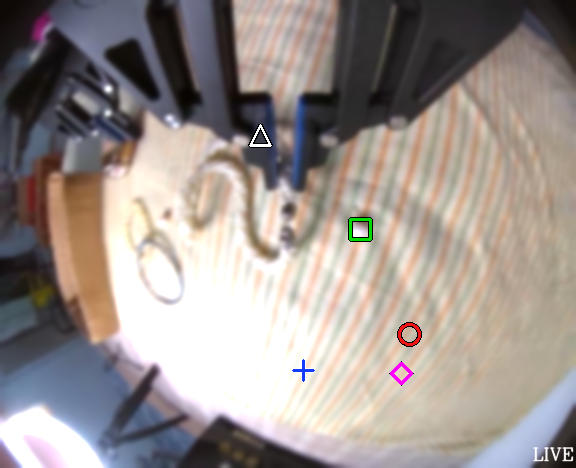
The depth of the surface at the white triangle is 0.078m.
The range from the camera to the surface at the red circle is 0.123m.
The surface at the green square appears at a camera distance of 0.121m.
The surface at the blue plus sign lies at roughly 0.158m from the camera.
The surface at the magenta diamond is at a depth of 0.128m.
